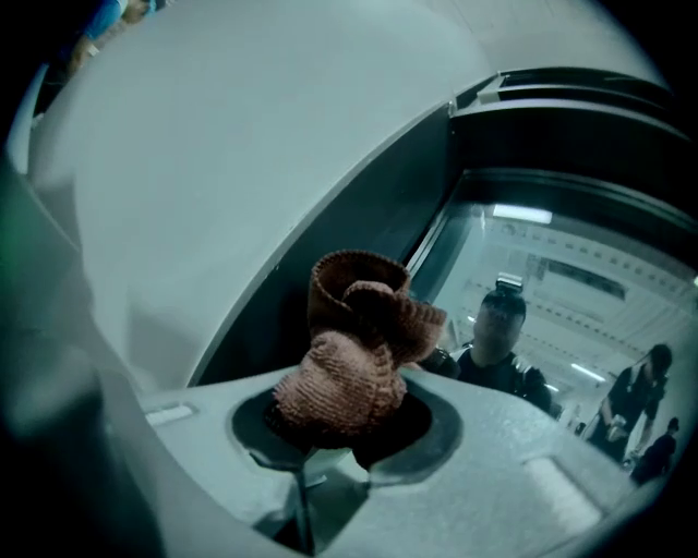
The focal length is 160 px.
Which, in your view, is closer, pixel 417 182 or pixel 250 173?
pixel 250 173

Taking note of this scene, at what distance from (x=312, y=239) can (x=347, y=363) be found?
85mm

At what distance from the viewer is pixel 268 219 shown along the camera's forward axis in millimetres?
115

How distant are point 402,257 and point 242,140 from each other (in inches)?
7.12

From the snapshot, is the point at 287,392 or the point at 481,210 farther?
the point at 481,210

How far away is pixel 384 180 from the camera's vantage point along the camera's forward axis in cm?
13.5

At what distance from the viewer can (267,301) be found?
0.106m

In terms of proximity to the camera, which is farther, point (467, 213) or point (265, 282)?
point (467, 213)

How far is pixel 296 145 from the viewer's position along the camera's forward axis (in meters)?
0.111

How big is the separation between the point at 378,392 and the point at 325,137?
0.612ft

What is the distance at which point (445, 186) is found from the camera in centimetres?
18.4

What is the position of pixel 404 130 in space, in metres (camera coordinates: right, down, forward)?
(0.059, -0.162, 0.138)

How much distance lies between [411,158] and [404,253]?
0.338ft

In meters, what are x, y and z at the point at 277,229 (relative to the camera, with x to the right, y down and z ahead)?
(-0.056, -0.038, 0.119)

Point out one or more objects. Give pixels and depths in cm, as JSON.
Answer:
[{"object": "brown-pink knitted cloth", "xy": [351, 354], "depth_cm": 6.4}]

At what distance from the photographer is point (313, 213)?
120mm

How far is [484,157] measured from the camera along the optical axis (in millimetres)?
167

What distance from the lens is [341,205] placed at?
120mm
